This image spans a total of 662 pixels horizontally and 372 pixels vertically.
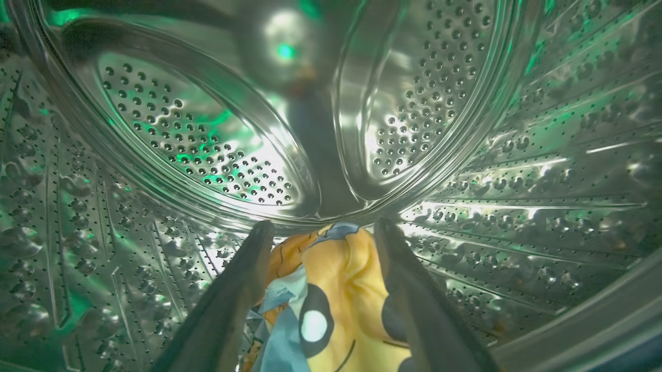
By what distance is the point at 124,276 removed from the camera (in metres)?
0.235

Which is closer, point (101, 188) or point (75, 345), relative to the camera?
point (75, 345)

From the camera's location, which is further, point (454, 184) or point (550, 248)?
point (454, 184)

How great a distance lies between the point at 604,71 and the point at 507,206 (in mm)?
128

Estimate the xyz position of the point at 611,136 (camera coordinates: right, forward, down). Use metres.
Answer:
(0.201, 0.171, -0.032)

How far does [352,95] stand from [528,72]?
0.573ft

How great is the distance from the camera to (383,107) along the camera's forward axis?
303 mm

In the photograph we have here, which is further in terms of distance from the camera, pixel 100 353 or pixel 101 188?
pixel 101 188

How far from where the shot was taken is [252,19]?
247 mm

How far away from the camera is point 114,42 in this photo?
24.5 cm

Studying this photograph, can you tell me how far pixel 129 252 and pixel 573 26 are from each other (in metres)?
0.448

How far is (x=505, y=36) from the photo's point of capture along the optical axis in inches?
9.48

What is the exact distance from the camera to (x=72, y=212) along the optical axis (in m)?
0.227

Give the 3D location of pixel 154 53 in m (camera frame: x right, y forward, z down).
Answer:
(-0.183, 0.260, -0.133)

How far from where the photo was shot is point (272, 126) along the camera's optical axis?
1.018ft

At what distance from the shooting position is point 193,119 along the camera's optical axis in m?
0.300

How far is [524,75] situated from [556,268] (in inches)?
7.08

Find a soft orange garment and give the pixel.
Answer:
(341, 289)
